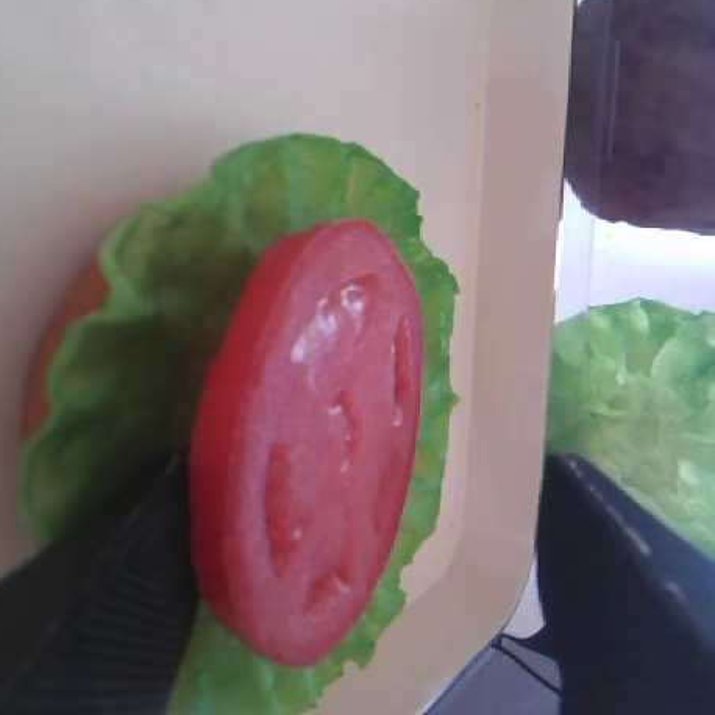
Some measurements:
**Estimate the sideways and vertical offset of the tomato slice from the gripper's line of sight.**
Left 1.0 centimeters / up 1.0 centimeters

